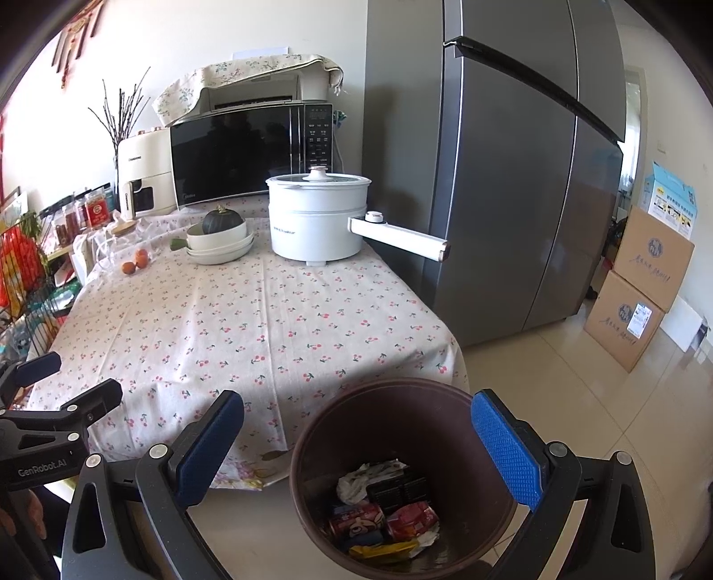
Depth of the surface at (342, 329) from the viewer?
39.5 cm
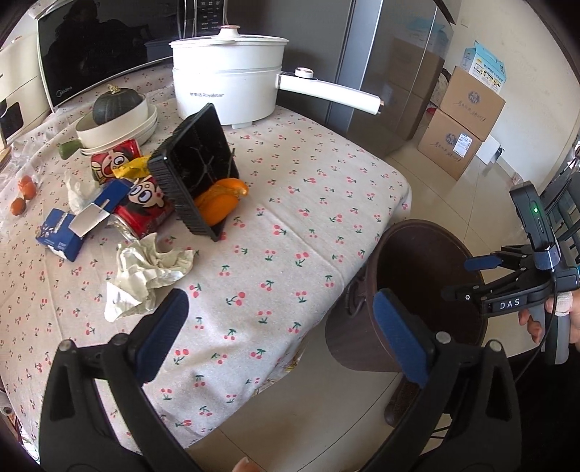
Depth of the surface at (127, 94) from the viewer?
27.2 cm
